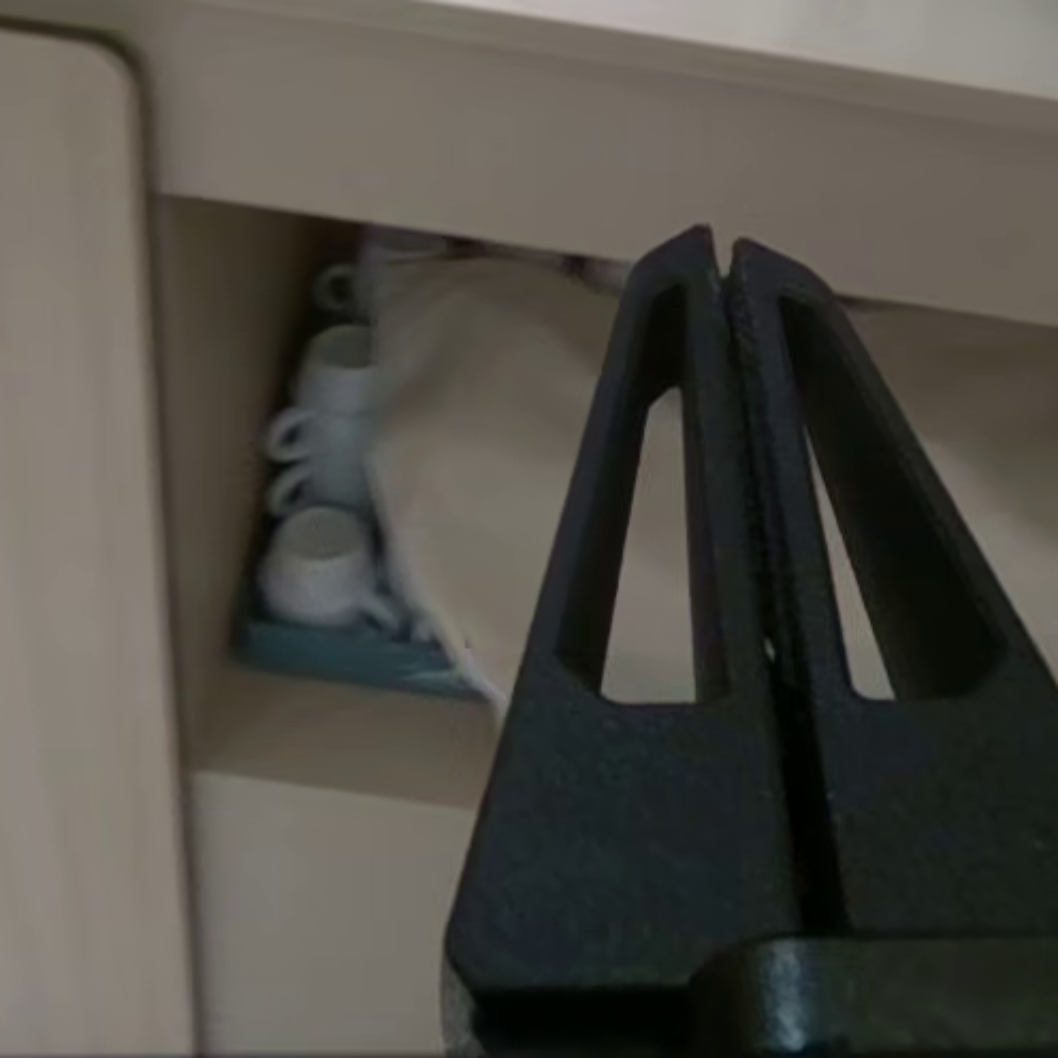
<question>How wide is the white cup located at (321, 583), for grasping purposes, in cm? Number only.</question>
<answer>7.1</answer>
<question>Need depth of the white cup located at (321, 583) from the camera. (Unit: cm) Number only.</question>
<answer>85.7</answer>
